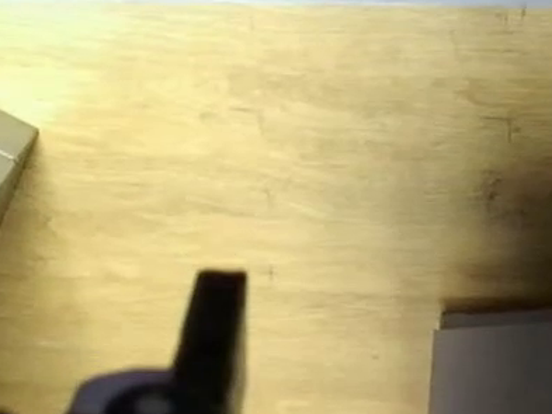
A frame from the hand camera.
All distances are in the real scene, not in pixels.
How far are the spot at pixel <398, 218> and the spot at pixel <364, 247> from each other?
=> 1.4 inches.
From this vantage point, how far off is the spot at pixel <535, 178>?
=> 27.1 inches.
Can you see whether the spot at pixel <364, 247> or the spot at pixel <152, 407> is farther from the camera?
=> The spot at pixel <364, 247>.
From this vantage point, how far off is the spot at pixel <528, 180>?
=> 27.2 inches.
Looking at this photo, what's the depth of the spot at pixel <167, 305>?
=> 31.6 inches.
Estimate the distance from the camera to the spot at pixel <379, 345>.
=> 31.1 inches.
distance from the spot at pixel <152, 407> to the spot at pixel <535, 178>?
=> 23.5 inches.
